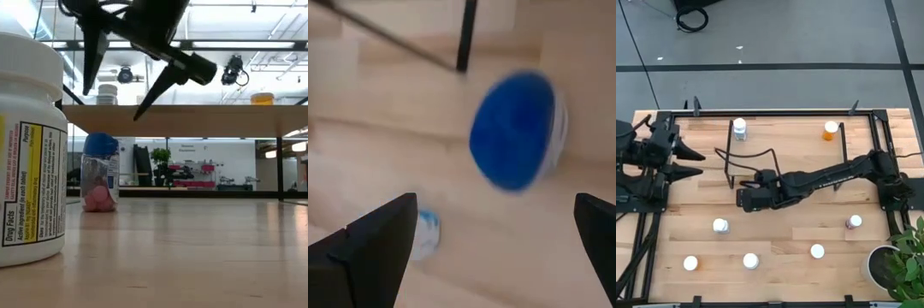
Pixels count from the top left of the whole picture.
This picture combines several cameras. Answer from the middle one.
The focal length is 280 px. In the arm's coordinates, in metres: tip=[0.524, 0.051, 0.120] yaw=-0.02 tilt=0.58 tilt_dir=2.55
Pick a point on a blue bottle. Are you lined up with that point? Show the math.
Blue bottle: at (515, 143)
Where the gripper would land: (540, 182)
Gap right in the image ≈ -0.005 m
Gap up in the image ≈ 0.023 m
Image right, in the arm's axes = (cos(yaw), sin(yaw)) = (cos(-0.02), sin(-0.02)) = (1.000, -0.020)
Image up, in the arm's axes = (-sin(yaw), cos(yaw)) = (0.020, 1.000)
Move = gap right × image right + gap up × image up = -0.005 × (1.000, -0.020) + 0.023 × (0.020, 1.000) = (-0.005, 0.023) m
New position = tip + move = (0.524, 0.051) + (-0.005, 0.023) = (0.519, 0.074) m
Distance to move = √((-0.005)² + 0.023²) = 0.024 m
Lined up (within 0.02 m)? 0.024 ≥ 0.02, so no
